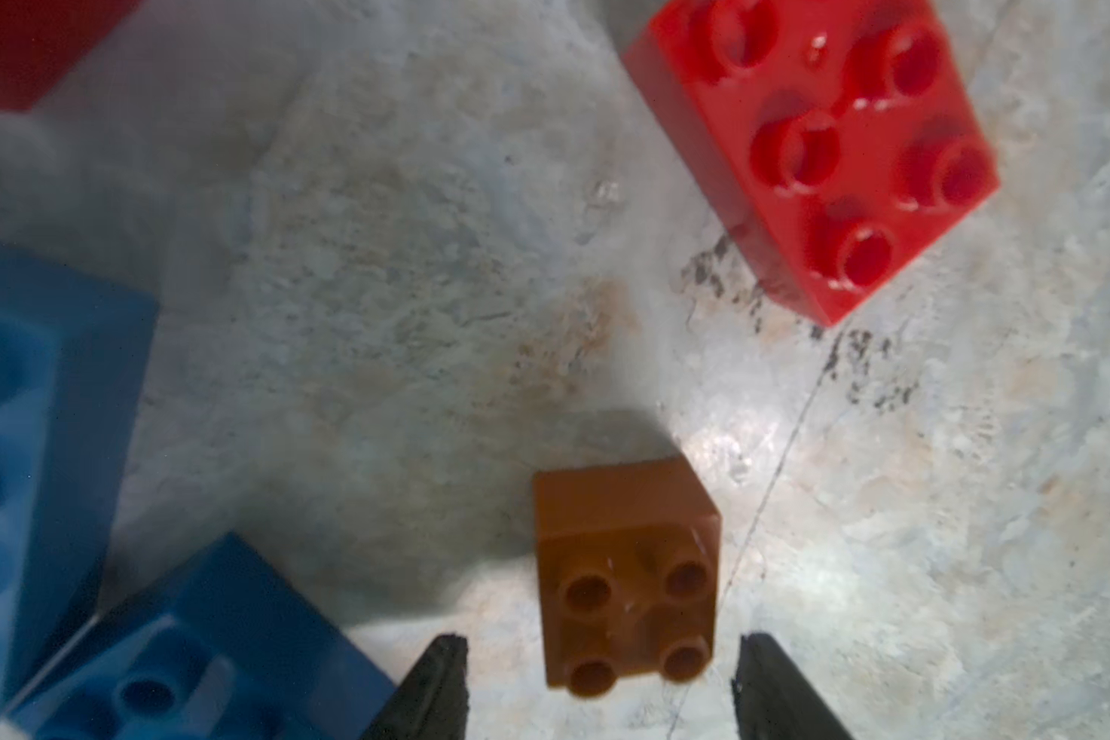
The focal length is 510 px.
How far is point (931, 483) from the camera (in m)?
0.119
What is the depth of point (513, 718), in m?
0.121
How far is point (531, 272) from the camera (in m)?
0.089
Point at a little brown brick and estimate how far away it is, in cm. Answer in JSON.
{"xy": [627, 576], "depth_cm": 8.6}
